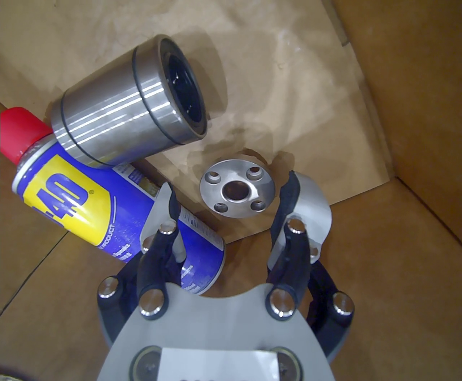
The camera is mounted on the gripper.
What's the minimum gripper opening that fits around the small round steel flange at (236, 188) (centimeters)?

5.5 centimeters

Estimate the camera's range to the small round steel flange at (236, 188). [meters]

0.137 meters

